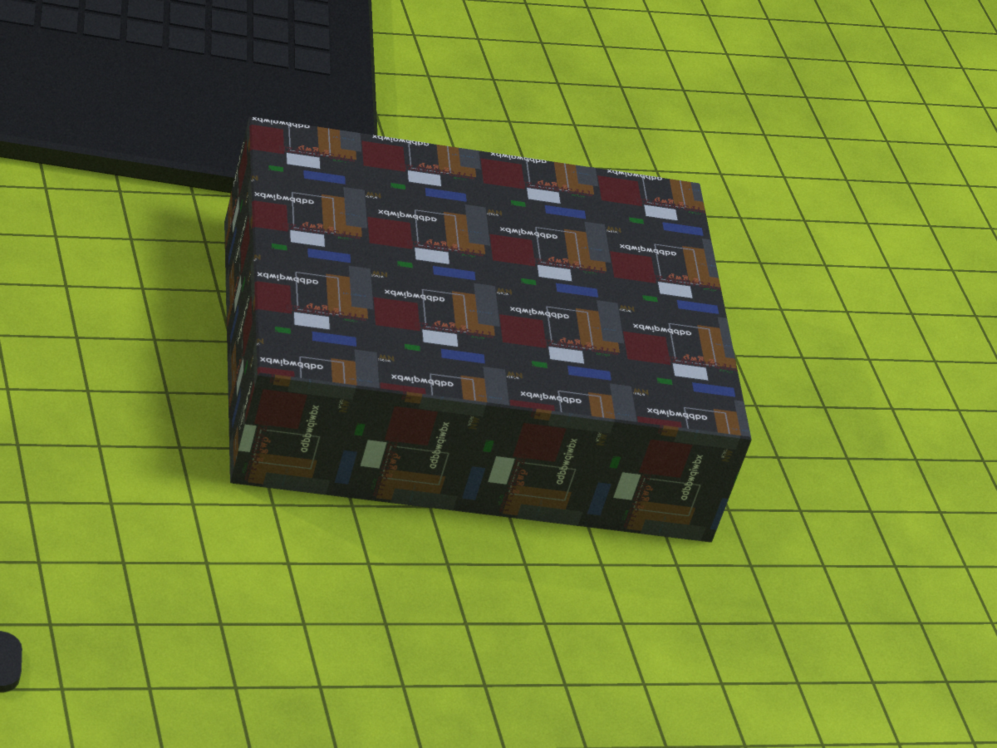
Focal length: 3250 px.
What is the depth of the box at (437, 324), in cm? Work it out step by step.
True size ≈ 20.8 cm
Edges: (226, 298), (735, 361)
Size in the image = √((735 − 226)² + (361 − 298)²) = 513 px
Depth = focal length × true size ÷ size in the image = 3250 × 20.8 ÷ 513 = 131.8 cm
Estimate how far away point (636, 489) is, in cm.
127.1
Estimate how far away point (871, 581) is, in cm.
130.0
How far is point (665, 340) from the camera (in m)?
1.292
